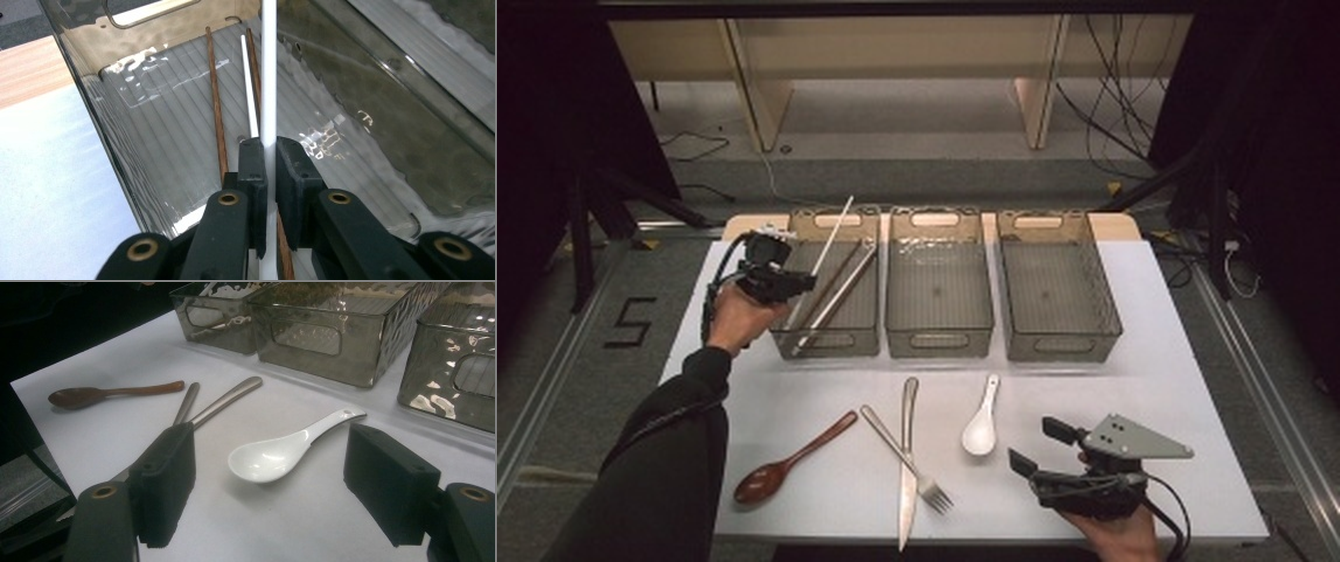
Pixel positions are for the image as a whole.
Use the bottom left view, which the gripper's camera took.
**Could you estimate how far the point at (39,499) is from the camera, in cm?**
109.8

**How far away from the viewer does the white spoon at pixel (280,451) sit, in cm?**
20.3

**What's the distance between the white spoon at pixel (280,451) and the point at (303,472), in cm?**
2.4

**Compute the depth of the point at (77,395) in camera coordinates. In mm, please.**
322

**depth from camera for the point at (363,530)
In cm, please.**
15.9

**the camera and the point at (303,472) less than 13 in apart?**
Yes.

